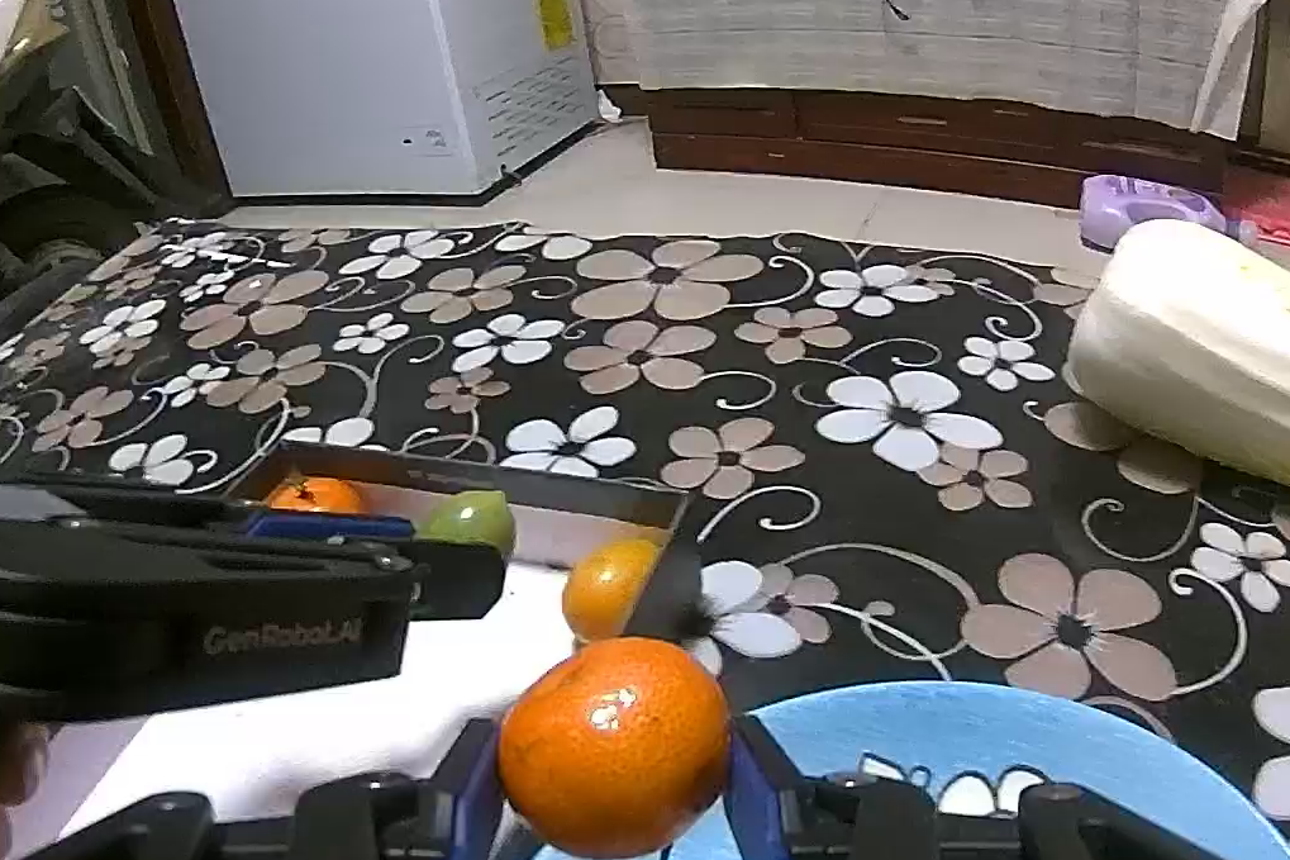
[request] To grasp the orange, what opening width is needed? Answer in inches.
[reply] Roughly 1.3 inches.
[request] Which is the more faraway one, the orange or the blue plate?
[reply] That's the blue plate.
